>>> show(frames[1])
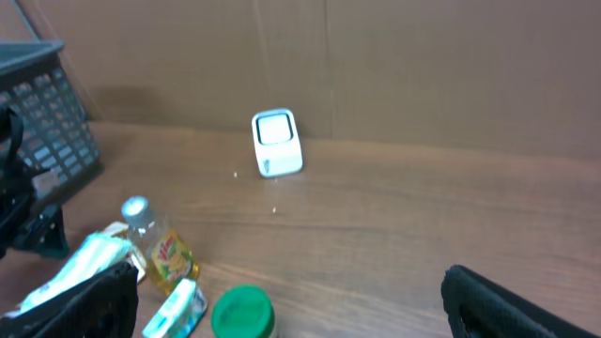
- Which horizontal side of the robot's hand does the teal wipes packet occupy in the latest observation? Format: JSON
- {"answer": "left"}
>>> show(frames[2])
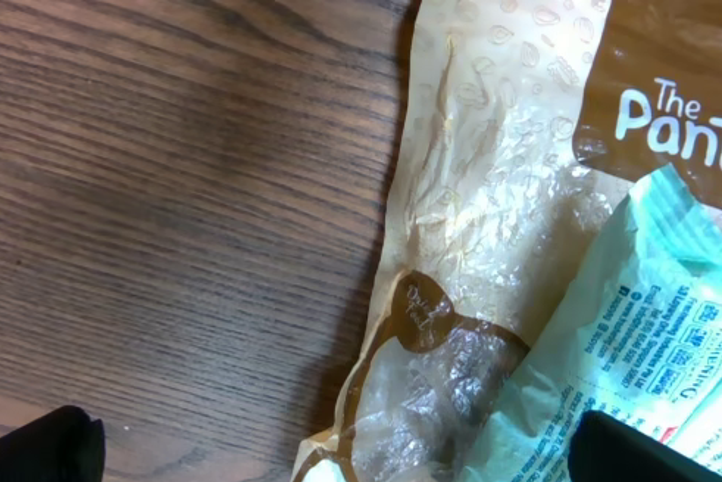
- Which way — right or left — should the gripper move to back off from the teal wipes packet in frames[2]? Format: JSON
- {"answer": "left"}
